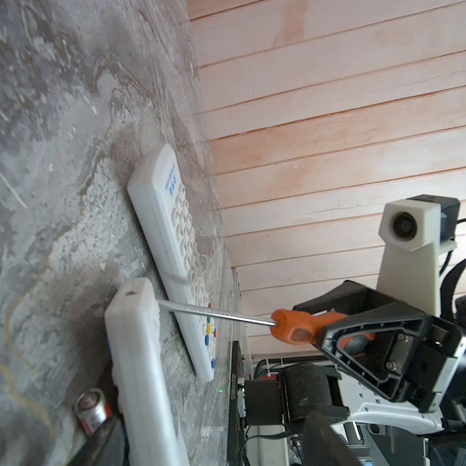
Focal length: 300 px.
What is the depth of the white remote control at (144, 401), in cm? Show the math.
Actual span ≈ 1.8 cm
Endpoints: (119, 407), (170, 397)
Span in pixels = √((170 − 119)² + (407 − 397)²) = 52 px
Distance from the camera = focal length × actual span ÷ span in pixels = 300 × 1.8 ÷ 52 = 10.4 cm
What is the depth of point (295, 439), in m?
0.810
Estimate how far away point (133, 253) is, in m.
0.167
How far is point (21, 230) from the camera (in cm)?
9.1
